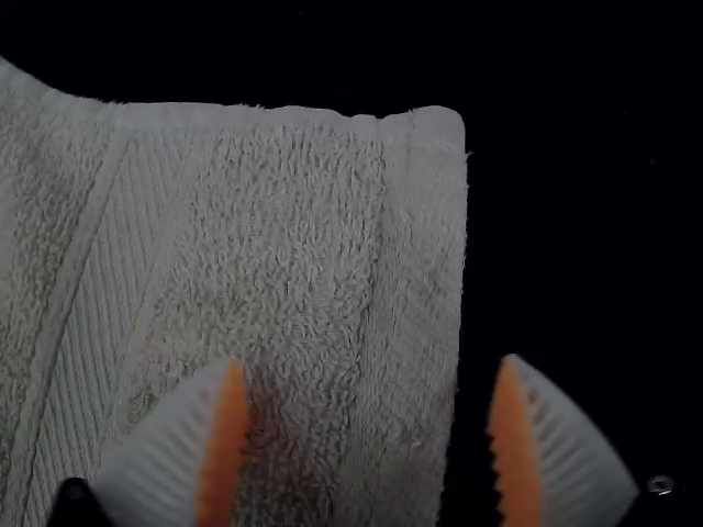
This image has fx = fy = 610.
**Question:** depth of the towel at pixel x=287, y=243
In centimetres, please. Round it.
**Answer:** 13 centimetres

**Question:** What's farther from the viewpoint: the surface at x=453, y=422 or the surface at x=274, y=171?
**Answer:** the surface at x=274, y=171

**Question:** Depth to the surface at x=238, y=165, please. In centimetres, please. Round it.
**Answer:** 14 centimetres

